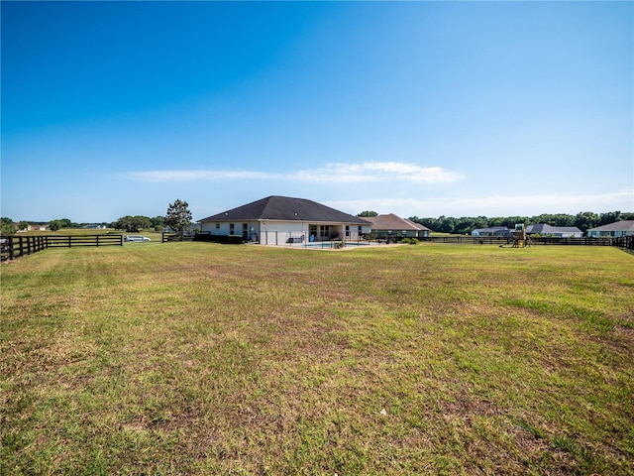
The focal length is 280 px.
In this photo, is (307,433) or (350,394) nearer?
(307,433)

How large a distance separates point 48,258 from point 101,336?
16161 millimetres

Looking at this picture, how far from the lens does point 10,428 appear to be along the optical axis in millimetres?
2822

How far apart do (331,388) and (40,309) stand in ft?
23.9

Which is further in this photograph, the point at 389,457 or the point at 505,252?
the point at 505,252

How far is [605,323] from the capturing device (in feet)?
18.9

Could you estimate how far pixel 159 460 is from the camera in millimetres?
2475

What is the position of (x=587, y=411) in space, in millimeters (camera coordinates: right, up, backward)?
(2983, -1903, -3115)

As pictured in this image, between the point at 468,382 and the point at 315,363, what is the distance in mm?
2039

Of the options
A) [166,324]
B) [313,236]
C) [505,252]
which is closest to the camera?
[166,324]

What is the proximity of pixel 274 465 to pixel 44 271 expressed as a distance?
14304 mm

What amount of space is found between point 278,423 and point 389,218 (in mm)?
56863

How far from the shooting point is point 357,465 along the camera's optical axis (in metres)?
2.42

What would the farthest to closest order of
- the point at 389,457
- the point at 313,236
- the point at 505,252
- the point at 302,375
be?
1. the point at 313,236
2. the point at 505,252
3. the point at 302,375
4. the point at 389,457

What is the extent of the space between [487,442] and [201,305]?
6.20m

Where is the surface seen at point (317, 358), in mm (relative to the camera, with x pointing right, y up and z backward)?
(8, -1836, -4316)

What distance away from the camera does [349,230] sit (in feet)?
129

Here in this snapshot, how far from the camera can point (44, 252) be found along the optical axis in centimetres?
1994

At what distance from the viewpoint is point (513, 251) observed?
2517 centimetres

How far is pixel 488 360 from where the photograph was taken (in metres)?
4.25

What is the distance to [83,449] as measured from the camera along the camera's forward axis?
2564mm

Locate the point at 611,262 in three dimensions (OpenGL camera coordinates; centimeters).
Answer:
(1623, -134, -1559)

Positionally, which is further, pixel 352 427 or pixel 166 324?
pixel 166 324
